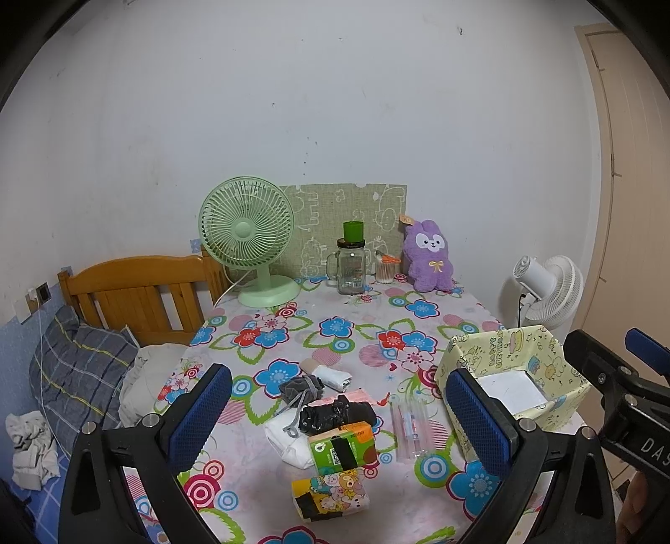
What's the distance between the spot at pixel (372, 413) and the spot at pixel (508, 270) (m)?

0.855 m

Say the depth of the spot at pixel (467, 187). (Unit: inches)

28.1 in

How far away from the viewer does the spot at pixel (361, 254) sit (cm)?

65.5 cm

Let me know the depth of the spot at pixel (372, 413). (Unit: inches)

12.5 in

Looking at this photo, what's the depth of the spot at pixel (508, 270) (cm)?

85.1 cm

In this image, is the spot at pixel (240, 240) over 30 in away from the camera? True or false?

false

